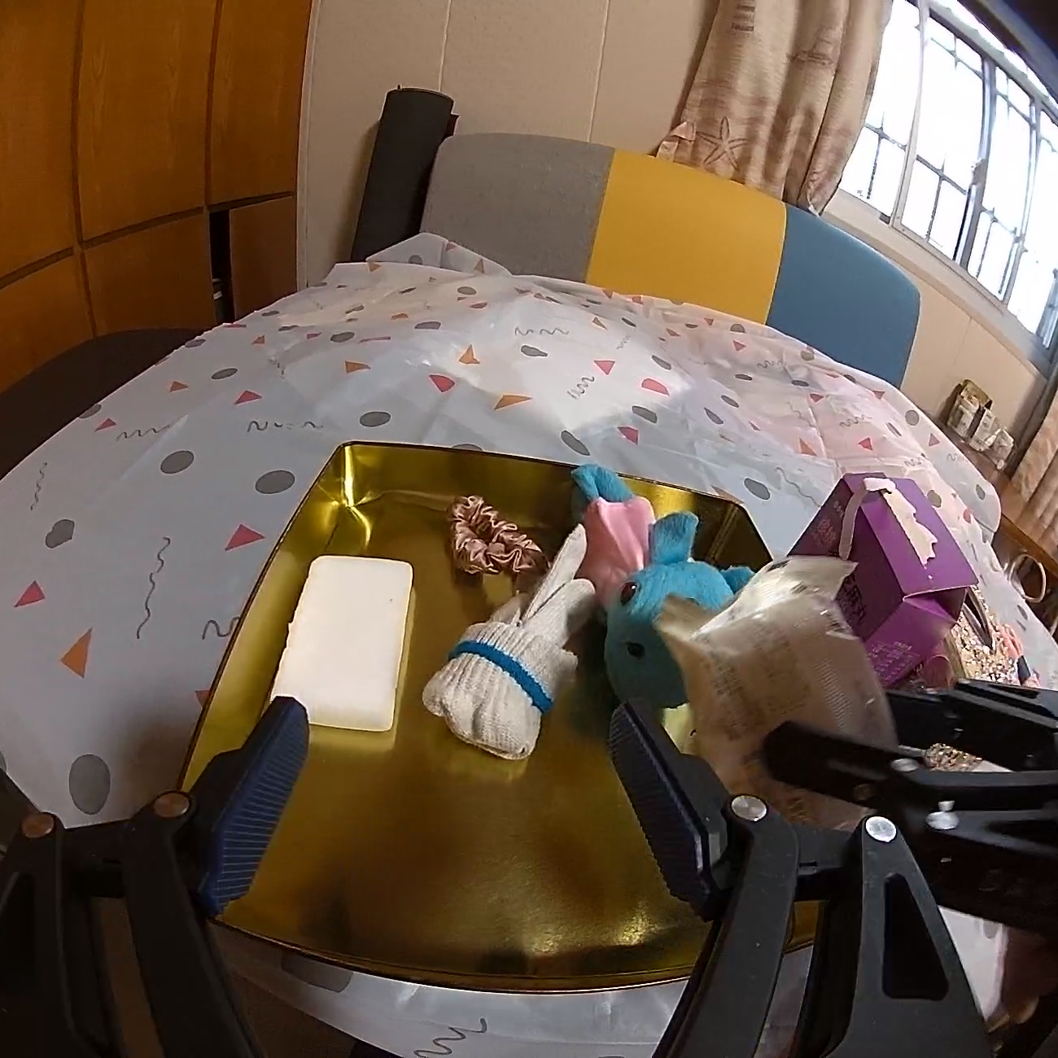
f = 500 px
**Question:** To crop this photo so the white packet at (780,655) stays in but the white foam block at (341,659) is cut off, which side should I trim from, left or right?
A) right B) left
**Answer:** B) left

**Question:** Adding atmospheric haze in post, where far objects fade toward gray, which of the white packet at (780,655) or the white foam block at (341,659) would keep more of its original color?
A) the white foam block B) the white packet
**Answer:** B) the white packet

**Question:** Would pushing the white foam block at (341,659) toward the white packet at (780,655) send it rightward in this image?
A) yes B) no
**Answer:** A) yes

